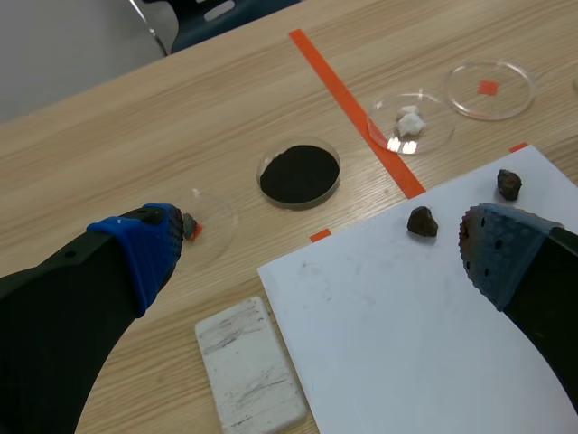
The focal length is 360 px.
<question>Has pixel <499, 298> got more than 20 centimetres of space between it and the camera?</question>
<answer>No.</answer>
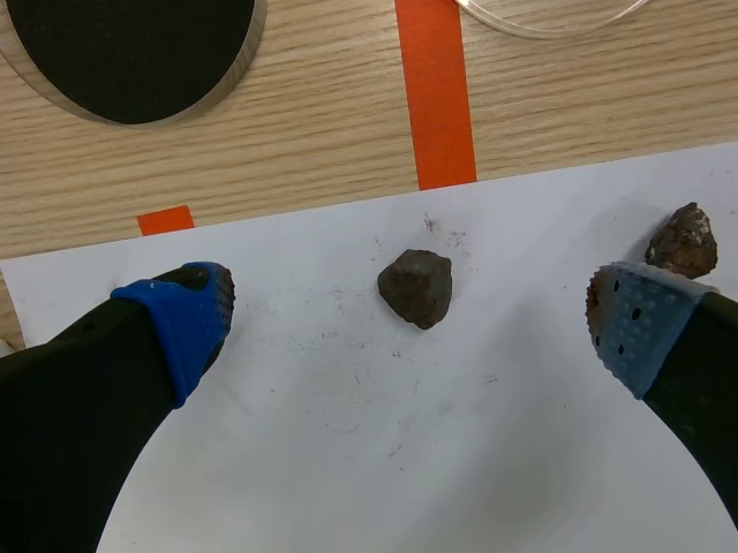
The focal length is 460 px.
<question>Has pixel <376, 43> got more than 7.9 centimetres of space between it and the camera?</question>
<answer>Yes.</answer>
